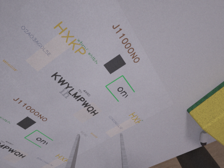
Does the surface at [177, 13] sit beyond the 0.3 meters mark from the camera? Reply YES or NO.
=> NO
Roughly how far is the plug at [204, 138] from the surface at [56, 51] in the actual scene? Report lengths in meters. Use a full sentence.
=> The segment joining the plug at [204, 138] and the surface at [56, 51] has a length of 0.284 meters.
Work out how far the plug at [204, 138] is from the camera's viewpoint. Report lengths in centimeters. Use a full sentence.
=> Measured from the camera, the plug at [204, 138] is 24.9 centimeters away.
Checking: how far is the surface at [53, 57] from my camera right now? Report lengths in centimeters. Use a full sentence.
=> Relative to the camera, the surface at [53, 57] sits at a depth of 15.5 centimeters.
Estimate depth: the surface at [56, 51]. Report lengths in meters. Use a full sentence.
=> The depth of the surface at [56, 51] is 0.153 meters.
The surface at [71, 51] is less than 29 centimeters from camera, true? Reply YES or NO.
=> YES
